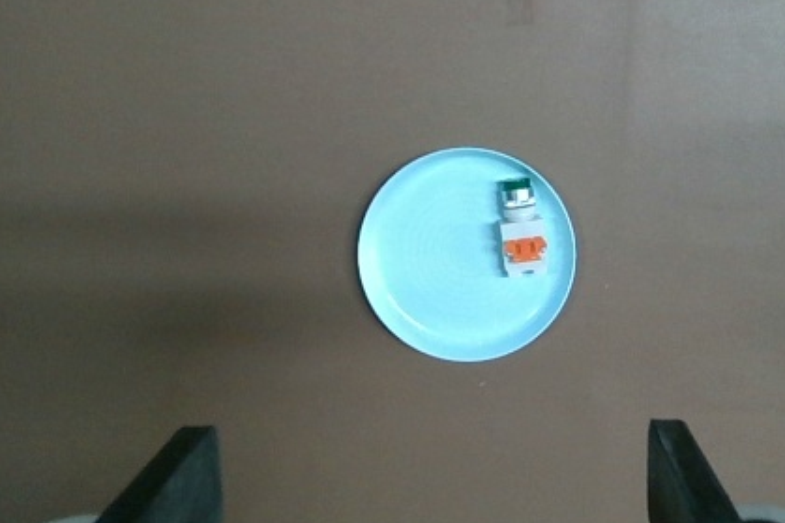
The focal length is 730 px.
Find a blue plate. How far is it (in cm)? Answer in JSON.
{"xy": [437, 287], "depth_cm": 63.4}
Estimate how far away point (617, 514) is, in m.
0.657
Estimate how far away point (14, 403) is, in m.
0.649
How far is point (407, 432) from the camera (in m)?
0.650
